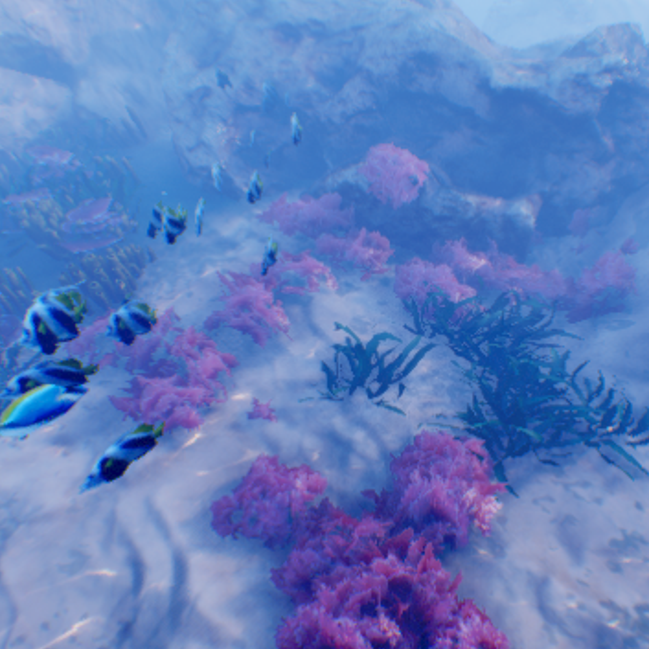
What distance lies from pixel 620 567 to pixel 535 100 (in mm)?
8949

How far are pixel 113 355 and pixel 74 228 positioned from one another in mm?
3100

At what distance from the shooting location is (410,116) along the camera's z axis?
1310cm

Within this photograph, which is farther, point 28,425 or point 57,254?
point 57,254

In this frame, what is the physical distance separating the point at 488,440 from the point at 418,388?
1.52 meters

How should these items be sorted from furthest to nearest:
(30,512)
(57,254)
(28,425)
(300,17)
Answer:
1. (300,17)
2. (57,254)
3. (30,512)
4. (28,425)

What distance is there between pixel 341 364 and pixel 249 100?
7785 mm

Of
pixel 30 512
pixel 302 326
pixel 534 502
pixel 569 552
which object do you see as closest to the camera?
pixel 569 552

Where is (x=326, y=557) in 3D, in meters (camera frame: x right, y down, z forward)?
(0.06, 2.48, 6.26)

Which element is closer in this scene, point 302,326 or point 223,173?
point 302,326

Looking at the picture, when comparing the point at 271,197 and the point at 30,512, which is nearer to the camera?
the point at 30,512

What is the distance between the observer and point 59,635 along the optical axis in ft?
20.3

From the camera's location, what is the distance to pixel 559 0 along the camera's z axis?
92.4 ft

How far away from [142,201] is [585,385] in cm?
970

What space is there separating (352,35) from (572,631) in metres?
13.1

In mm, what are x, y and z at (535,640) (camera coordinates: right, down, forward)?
(1947, 2891, 5110)

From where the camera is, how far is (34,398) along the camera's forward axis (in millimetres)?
4924

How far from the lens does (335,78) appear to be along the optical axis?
13.9 meters

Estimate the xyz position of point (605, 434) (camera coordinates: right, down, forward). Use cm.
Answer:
(400, 156, 783)

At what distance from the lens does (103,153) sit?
14978 millimetres

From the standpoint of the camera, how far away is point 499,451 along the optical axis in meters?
7.70

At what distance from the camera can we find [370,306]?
10.5 metres

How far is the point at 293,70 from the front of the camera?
13770 millimetres
